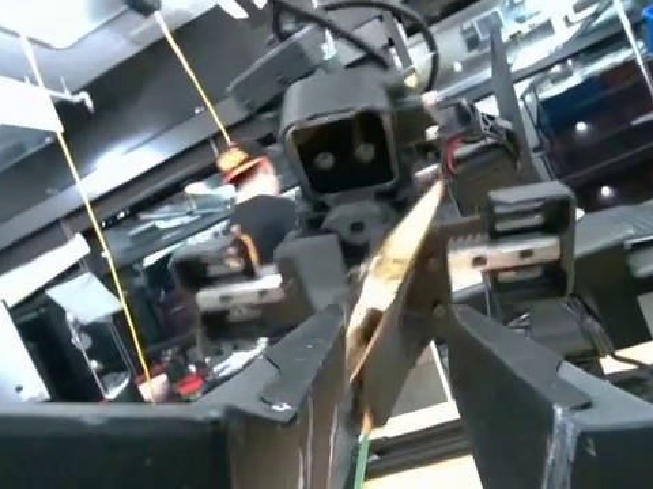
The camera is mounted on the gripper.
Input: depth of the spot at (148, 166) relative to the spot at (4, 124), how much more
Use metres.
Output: ~0.65 metres
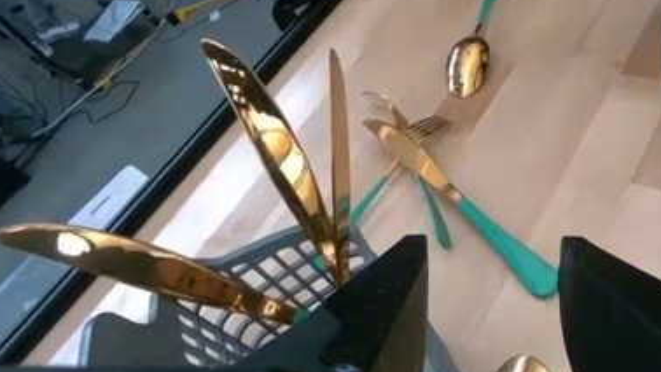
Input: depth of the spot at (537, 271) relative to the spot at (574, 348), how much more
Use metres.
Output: ~0.26 metres
